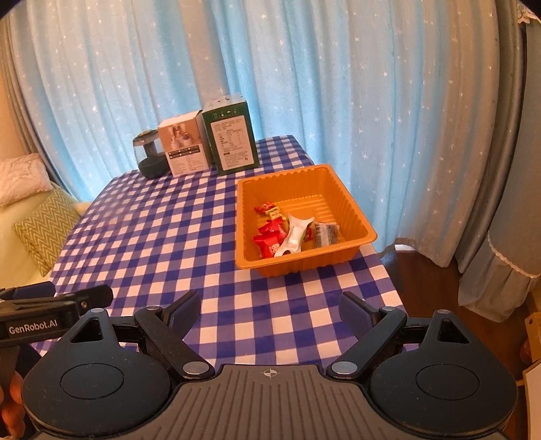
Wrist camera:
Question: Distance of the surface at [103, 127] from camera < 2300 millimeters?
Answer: yes

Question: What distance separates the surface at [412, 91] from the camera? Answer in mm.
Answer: 758 millimeters

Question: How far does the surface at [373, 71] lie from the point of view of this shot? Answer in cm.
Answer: 72.5 centimeters

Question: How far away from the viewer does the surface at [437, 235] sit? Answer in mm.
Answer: 1163 millimeters

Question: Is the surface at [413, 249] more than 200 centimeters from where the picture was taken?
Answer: no

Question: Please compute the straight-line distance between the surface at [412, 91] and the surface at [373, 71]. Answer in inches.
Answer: 7.4 inches

